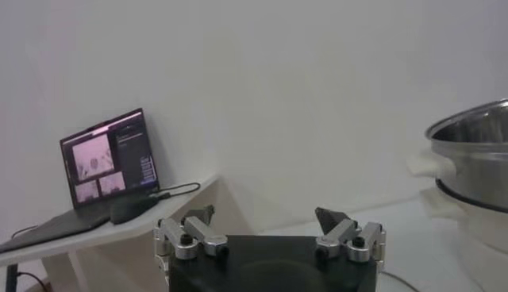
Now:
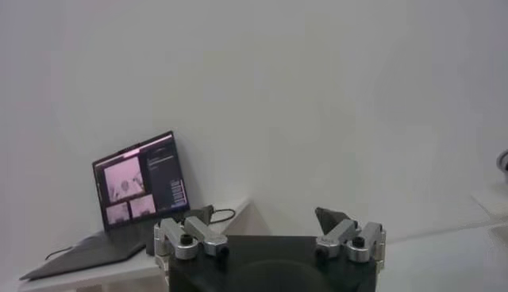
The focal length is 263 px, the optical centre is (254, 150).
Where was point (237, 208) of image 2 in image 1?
[204, 182]
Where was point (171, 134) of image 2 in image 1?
[141, 111]
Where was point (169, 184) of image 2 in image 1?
[139, 161]
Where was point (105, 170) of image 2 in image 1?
[74, 147]
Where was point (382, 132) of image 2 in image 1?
[341, 111]
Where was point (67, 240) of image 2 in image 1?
[35, 219]
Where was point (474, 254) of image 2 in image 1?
[412, 218]
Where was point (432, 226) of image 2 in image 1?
[382, 197]
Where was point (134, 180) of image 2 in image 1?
[103, 158]
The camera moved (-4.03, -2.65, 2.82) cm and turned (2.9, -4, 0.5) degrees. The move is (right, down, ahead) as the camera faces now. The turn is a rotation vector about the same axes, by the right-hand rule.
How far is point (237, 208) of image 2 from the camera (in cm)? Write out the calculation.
In image 1: (204, 182)
Lens distortion: small
Corrected for the turn = (204, 182) rotated by (-2.9, 4, -0.5) degrees = (223, 196)
Parallax in x = 223 - 237 = -14 px
Pixels from centre = 223 - 254 = -31 px
Depth = (focal length · move right - pixels from centre · move ahead) / parallax = (263 · (-4.03) - (-31) · 2.82) / (-14) = (-1059.89 - (-87.42)) / (-14) = -972.47 / (-14) = 69.5 cm
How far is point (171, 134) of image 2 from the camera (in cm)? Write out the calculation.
In image 1: (141, 111)
Lens distortion: small
Corrected for the turn = (141, 111) rotated by (-2.9, 4, -0.5) degrees = (162, 126)
Parallax in x = 162 - 171 = -9 px, too small to triangulate
Depth ≈ 84.2 cm
